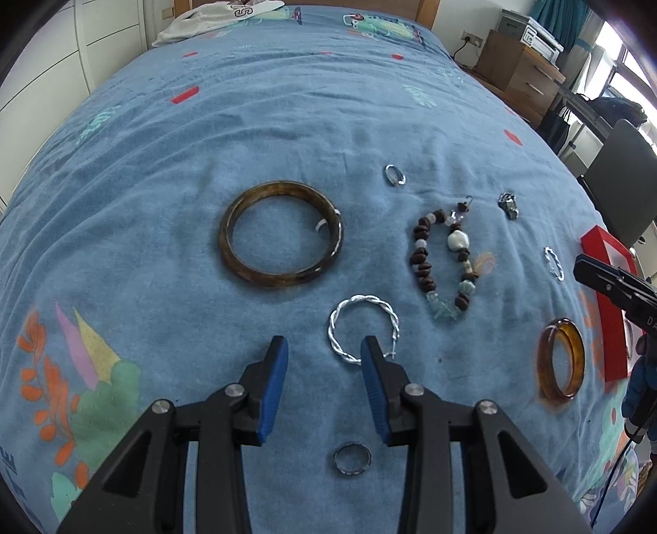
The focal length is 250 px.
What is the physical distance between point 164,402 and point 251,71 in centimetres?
41.5

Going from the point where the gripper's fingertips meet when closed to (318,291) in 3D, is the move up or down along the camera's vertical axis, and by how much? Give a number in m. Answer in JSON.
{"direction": "up", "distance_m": 0.026}

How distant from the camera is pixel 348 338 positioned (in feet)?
0.433

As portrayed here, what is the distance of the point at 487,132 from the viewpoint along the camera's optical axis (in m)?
0.289

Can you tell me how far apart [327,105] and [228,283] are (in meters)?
0.217

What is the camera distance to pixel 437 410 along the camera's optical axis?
0.067 metres

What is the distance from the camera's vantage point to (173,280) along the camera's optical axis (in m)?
0.130

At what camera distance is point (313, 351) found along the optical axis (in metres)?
0.127

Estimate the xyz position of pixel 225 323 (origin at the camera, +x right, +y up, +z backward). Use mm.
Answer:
(-53, -25, -126)

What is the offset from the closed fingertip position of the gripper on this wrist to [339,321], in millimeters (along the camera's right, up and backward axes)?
(8, 11, -5)

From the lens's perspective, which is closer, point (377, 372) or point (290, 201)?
point (377, 372)

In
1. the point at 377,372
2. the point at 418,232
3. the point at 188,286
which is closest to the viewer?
the point at 377,372

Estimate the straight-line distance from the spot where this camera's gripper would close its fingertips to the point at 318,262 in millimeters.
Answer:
45

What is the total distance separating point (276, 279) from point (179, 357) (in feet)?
0.230

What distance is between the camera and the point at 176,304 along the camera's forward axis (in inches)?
4.92

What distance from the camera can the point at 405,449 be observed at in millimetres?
110

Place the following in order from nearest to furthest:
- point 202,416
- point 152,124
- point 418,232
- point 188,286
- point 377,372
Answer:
point 202,416
point 377,372
point 188,286
point 418,232
point 152,124

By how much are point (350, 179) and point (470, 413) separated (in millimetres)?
165

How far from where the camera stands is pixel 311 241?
0.498 ft

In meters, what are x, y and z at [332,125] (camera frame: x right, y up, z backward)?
(0.007, 0.142, -0.207)

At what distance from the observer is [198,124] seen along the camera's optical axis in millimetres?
190

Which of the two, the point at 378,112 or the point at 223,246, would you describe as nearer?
the point at 223,246

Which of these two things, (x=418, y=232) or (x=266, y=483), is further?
(x=418, y=232)

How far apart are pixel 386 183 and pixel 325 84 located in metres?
0.207

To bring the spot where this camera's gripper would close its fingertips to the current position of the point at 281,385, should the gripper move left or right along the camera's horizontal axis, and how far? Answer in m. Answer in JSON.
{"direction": "left", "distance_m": 0.019}

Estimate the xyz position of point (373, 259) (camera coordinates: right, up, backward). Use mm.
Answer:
(29, 10, -151)

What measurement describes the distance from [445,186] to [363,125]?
0.329 feet
